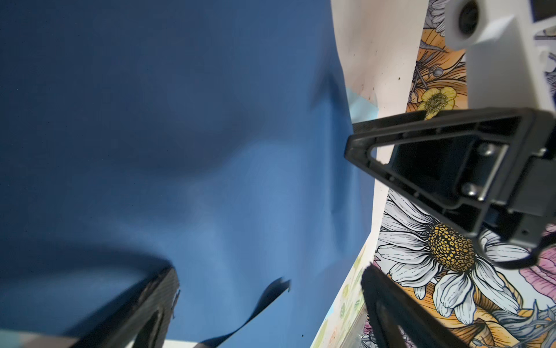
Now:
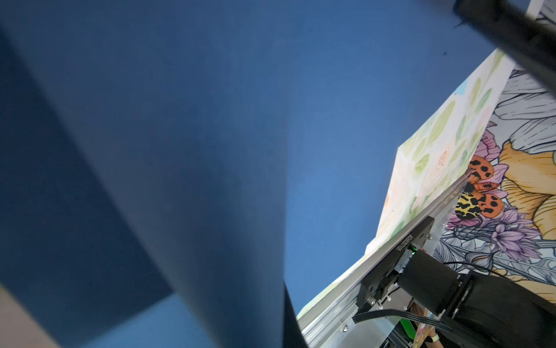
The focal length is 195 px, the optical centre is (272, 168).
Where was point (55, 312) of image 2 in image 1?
out of view
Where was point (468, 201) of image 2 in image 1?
hidden
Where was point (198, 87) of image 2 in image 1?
out of view
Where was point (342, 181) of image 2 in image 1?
out of view
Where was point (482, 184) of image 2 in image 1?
hidden
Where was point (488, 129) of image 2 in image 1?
[373, 260]
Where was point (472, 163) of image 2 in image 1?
hidden
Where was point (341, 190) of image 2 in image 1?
out of view
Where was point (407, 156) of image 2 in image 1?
out of view
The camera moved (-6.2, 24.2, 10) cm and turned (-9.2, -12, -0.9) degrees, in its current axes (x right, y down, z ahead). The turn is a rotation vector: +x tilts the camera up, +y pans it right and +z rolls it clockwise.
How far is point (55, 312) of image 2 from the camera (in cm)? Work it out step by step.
Same point in image 1: out of view, so can't triangulate
Estimated depth: about 6.3 cm
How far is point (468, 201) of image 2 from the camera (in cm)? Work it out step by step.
Same point in image 1: hidden, so can't triangulate
Estimated depth: about 47.8 cm
